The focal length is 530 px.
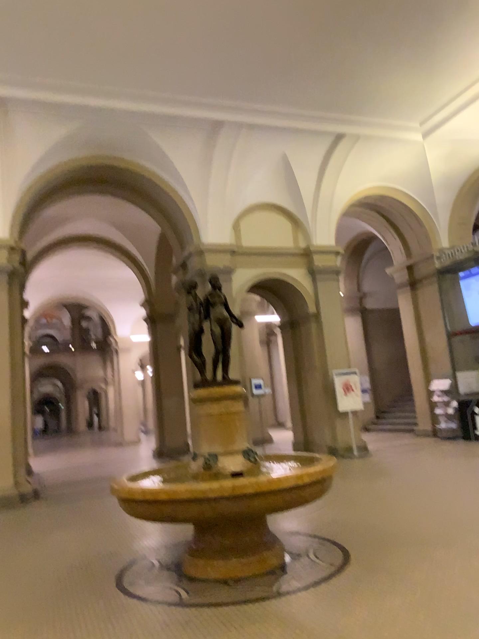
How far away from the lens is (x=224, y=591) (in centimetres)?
382

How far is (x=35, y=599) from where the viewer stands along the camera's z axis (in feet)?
12.7

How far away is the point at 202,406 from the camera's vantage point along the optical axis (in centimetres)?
460

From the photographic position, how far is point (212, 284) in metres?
4.88

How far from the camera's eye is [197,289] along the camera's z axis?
4832mm

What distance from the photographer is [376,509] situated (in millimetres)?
4941

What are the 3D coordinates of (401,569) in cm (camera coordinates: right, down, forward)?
(117, 184, 381)

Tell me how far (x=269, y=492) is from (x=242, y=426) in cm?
99

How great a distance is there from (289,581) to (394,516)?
4.37 feet

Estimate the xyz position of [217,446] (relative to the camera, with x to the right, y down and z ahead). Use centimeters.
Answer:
(-19, 118, 465)

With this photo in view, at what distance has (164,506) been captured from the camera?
377cm

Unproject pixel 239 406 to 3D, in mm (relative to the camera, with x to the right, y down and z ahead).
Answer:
(10, 835, 4695)

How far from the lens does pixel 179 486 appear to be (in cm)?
371

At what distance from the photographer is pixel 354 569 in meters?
3.90
